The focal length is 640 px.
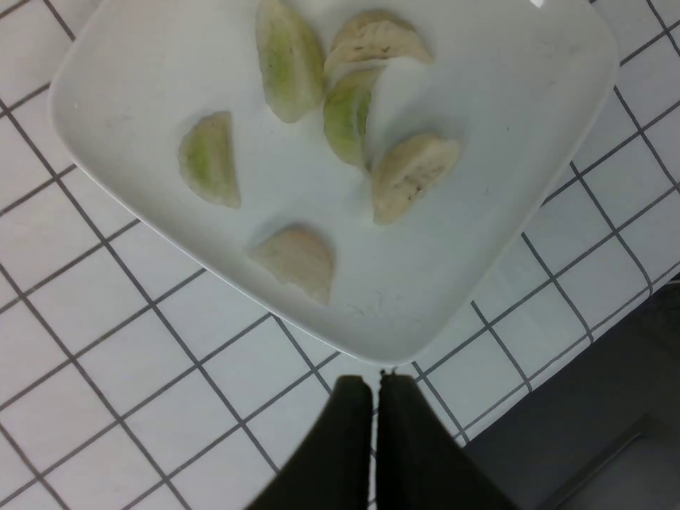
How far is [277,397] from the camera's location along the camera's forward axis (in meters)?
0.337

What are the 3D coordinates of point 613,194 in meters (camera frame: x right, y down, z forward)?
(0.158, -0.035, 0.366)

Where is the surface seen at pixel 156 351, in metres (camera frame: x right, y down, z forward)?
(-0.093, 0.049, 0.329)

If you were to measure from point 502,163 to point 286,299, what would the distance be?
13.8 centimetres

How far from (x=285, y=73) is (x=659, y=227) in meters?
0.233

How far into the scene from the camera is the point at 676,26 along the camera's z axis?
1.218 ft

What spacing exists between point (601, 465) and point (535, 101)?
370mm

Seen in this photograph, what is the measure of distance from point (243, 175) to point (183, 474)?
156 mm

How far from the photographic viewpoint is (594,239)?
1.194 ft

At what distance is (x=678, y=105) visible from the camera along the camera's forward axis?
372 millimetres

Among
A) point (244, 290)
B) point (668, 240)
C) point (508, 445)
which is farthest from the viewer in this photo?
point (508, 445)

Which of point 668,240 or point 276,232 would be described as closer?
point 276,232

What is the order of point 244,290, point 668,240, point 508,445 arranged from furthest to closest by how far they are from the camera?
point 508,445
point 668,240
point 244,290

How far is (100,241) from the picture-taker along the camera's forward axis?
32.5 cm

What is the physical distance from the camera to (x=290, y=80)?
1.029 ft

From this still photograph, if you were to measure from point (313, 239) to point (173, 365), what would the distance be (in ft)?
0.315

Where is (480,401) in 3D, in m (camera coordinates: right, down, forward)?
(0.078, 0.082, 0.353)

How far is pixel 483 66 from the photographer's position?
34.4 cm

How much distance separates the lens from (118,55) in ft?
1.032

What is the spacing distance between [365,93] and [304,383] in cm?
15.4

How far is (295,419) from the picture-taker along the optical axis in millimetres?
338

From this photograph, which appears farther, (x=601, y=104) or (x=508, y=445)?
(x=508, y=445)

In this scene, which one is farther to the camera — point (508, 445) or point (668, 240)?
point (508, 445)
